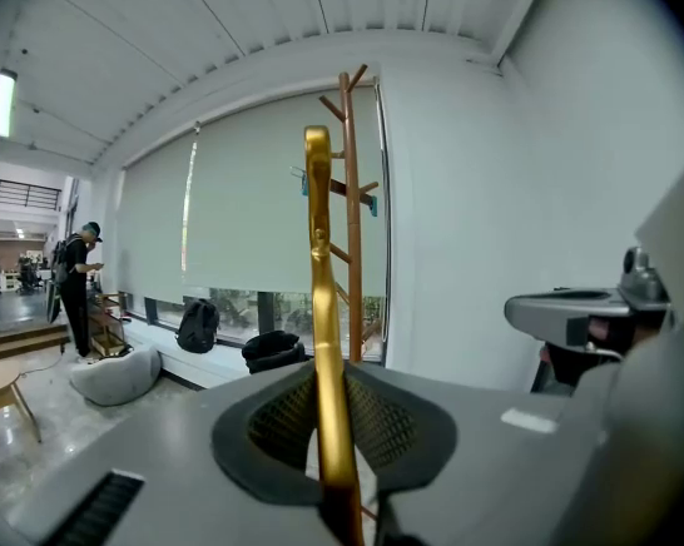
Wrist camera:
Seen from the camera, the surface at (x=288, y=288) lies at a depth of 127 cm.
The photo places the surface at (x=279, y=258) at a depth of 126 cm.
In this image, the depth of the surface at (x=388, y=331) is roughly 120 cm.
